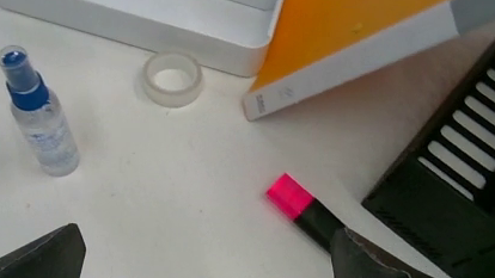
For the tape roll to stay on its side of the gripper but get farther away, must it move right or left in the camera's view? Left
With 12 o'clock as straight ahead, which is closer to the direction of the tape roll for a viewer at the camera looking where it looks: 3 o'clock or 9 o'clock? 9 o'clock
